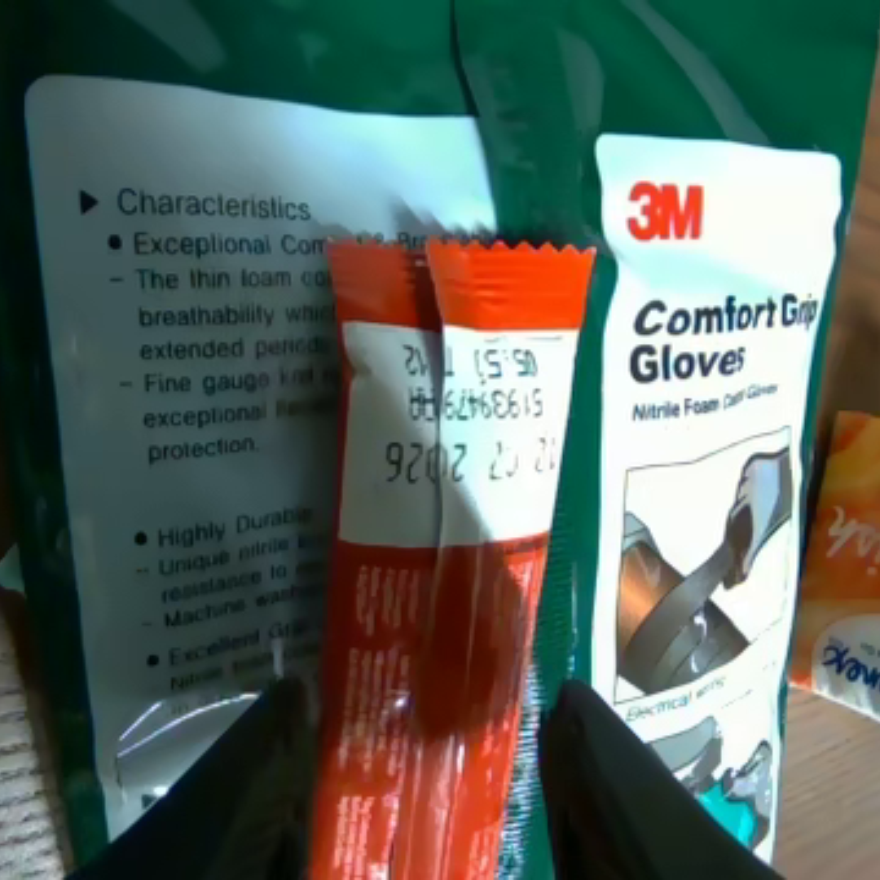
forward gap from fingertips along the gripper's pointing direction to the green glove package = 1.5cm
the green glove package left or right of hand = left
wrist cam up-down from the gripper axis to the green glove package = up 6.5cm
